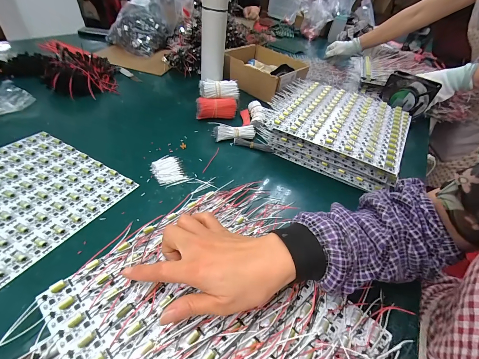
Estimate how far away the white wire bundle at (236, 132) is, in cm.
51.1
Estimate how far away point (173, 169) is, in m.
0.41
